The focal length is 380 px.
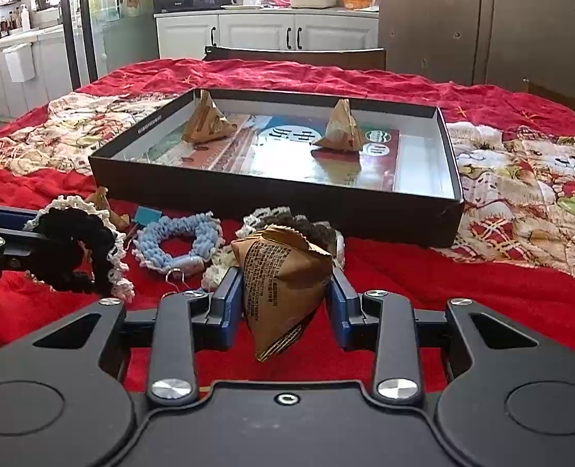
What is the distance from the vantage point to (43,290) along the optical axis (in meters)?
0.231

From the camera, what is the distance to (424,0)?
1.186 meters

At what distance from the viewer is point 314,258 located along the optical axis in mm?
129

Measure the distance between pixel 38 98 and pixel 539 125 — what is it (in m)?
3.177

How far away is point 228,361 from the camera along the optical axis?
0.657 feet

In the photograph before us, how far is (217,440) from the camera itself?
49 mm

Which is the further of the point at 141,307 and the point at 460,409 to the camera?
the point at 141,307

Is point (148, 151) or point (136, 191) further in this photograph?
point (148, 151)

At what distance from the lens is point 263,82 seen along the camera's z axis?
0.607 m

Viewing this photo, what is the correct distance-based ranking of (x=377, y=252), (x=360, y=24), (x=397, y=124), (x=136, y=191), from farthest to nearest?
(x=360, y=24)
(x=397, y=124)
(x=136, y=191)
(x=377, y=252)

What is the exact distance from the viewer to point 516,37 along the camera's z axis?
1.127 meters

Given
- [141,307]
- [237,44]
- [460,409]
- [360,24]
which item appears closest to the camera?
[460,409]

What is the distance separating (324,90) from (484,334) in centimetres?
54.5

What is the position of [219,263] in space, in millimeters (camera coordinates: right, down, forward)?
(-45, 20, 252)

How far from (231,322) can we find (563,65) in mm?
1611

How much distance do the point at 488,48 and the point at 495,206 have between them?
1.258 metres

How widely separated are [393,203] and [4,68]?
3571mm

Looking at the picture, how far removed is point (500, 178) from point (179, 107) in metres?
0.383

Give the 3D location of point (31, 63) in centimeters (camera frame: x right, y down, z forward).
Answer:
(-199.2, -123.6, 227.3)

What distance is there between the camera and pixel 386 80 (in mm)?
622

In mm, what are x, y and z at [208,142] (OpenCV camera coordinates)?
(-89, -101, 418)

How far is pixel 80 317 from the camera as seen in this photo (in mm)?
78
